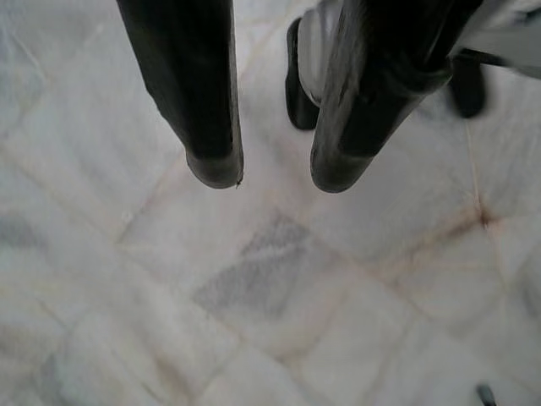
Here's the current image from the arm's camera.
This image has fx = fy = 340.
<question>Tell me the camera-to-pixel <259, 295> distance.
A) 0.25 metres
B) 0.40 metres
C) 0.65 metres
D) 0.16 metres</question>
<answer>C</answer>
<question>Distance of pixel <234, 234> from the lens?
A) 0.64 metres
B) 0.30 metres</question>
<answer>A</answer>
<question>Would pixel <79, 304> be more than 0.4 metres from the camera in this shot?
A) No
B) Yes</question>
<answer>B</answer>
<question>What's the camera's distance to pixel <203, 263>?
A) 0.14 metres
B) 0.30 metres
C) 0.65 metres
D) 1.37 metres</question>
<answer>C</answer>
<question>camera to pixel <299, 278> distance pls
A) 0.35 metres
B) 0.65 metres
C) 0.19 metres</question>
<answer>B</answer>
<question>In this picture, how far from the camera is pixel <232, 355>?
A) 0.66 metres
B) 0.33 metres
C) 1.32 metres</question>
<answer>A</answer>
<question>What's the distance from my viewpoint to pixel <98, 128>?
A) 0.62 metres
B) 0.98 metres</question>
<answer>A</answer>
